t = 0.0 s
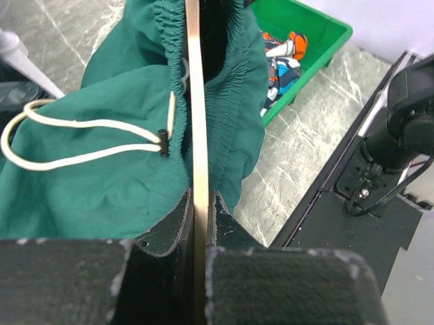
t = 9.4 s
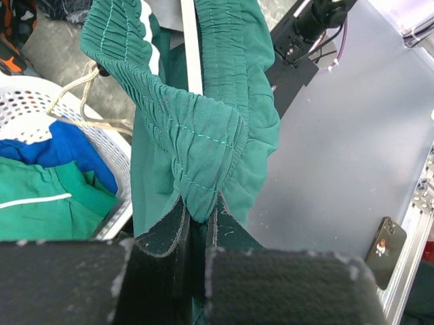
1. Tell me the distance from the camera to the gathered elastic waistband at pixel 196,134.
The camera is 107 mm from the gathered elastic waistband at pixel 196,134.
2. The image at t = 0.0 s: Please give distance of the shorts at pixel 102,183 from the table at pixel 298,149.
About 282 mm apart.
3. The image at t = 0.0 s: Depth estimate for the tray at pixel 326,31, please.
Looks like 484 mm.
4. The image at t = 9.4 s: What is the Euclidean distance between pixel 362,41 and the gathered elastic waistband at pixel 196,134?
It comes to 754 mm.
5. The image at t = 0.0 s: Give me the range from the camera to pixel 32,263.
Around 33 mm.
